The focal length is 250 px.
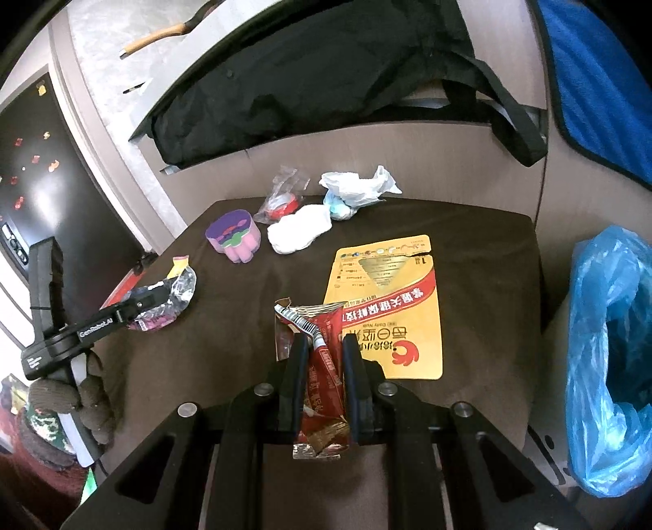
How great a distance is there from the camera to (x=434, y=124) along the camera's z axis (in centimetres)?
21.2

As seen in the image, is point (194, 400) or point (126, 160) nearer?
point (194, 400)

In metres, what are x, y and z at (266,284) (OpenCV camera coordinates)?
(-0.062, 0.009, 0.264)

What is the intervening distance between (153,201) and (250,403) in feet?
2.764

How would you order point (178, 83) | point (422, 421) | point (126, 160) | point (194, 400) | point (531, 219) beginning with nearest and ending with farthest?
point (422, 421), point (194, 400), point (531, 219), point (178, 83), point (126, 160)

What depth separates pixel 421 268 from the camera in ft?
0.704

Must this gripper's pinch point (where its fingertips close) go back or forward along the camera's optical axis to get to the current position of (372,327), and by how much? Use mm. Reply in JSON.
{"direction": "forward", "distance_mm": 61}

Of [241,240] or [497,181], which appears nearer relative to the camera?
[497,181]

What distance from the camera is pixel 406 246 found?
237mm

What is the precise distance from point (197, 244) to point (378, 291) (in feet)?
1.090

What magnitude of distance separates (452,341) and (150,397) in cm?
29.8

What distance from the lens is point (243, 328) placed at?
0.231 metres

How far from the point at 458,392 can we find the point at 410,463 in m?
0.116

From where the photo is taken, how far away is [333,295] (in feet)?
0.734

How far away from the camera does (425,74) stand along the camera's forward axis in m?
0.165

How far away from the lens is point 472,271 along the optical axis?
0.639 feet

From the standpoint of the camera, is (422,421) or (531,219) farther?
(531,219)

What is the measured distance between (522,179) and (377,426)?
0.278 metres

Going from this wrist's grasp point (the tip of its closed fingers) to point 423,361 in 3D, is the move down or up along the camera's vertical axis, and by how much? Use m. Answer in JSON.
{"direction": "down", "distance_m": 0.023}

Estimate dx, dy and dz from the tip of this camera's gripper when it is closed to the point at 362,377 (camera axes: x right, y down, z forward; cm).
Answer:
(1.3, 0.0, -4.5)

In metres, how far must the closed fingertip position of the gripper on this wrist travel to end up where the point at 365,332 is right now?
0.067

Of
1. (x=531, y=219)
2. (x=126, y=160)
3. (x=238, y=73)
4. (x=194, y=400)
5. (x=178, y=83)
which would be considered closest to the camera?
(x=194, y=400)

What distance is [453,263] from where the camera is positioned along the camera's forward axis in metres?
0.207

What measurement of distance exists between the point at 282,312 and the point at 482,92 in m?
0.236

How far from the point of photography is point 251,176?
0.426m

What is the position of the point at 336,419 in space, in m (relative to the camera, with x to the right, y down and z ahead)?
(0.005, 0.060, 0.093)

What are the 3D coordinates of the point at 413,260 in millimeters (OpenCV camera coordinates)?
(82, -15, 223)
